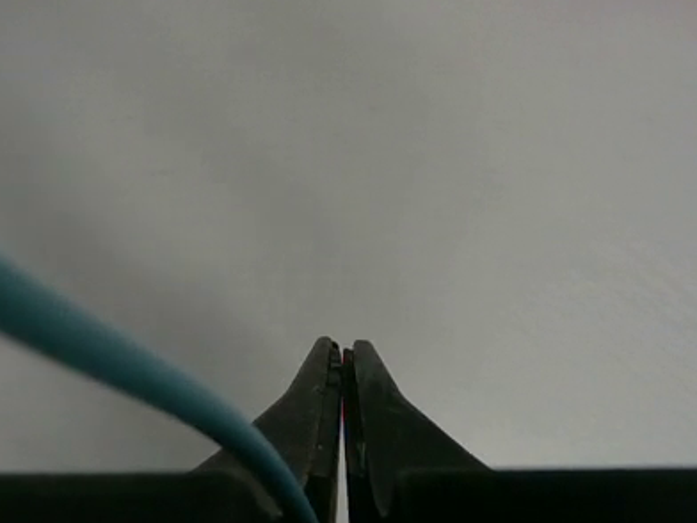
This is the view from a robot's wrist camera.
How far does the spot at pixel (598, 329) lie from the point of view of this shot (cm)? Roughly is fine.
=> 26 centimetres.
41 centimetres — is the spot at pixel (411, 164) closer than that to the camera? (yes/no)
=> Yes.
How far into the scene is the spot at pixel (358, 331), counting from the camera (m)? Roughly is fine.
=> 0.25 metres.
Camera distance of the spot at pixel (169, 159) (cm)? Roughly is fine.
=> 26 centimetres.
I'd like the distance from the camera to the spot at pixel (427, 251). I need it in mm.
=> 260 millimetres.
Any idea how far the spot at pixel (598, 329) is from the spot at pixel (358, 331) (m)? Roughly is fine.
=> 0.09 metres.
